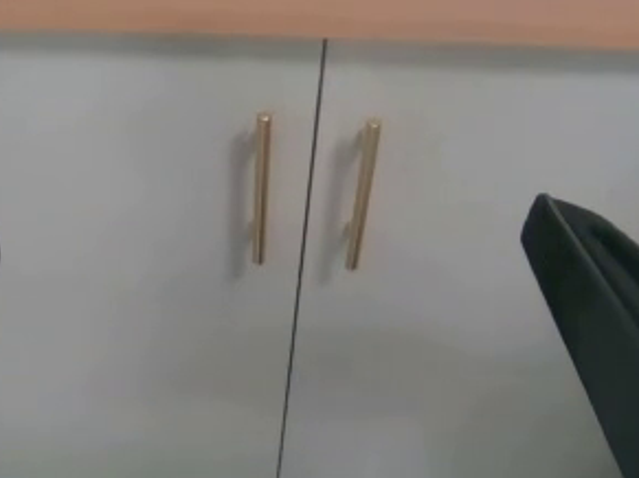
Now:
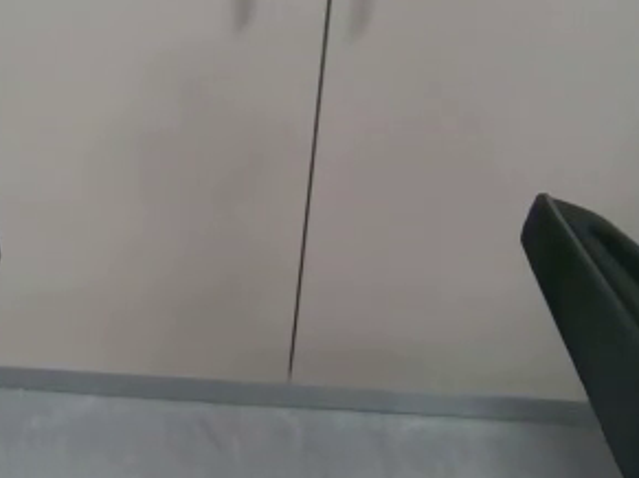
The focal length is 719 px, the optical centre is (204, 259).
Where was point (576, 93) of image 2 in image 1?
[490, 327]
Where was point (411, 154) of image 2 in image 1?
[367, 360]
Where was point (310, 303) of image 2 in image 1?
[292, 449]
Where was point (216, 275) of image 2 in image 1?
[216, 430]
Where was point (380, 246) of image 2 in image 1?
[346, 415]
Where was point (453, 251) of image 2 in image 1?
[403, 419]
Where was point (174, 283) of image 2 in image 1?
[182, 435]
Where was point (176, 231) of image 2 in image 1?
[184, 402]
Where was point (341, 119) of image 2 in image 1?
[312, 338]
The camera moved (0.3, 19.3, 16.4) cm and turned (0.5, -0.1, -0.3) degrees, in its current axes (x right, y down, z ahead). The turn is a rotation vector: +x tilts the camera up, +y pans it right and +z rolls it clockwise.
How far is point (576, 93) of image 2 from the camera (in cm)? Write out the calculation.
Same point in image 1: (490, 327)
Lens distortion: small
Corrected for the turn = (490, 327) rotated by (-0.5, 0.1, 0.3) degrees = (491, 335)
Parallax in y = 335 − 93 = 242 px
Pixels from centre = 335 − 259 = 76 px
Depth = (focal length × move down − pixels from centre × move ahead) ÷ parallax = (719 × 19.3 − 76 × 16.4) ÷ 242 = (13876.7 − 1246.4) ÷ 242 = 12630.3 ÷ 242 = 52.2 cm
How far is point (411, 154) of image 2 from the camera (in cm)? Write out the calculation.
Same point in image 1: (367, 360)
Lens distortion: small
Corrected for the turn = (367, 360) rotated by (-0.5, 0.1, 0.3) degrees = (368, 367)
Parallax in y = 367 − 154 = 213 px
Pixels from centre = 367 − 259 = 108 px
Depth = (focal length × move down − pixels from centre × move ahead) ÷ parallax = (719 × 19.3 − 108 × 16.4) ÷ 213 = (13876.7 − 1771.2) ÷ 213 = 12105.5 ÷ 213 = 56.8 cm
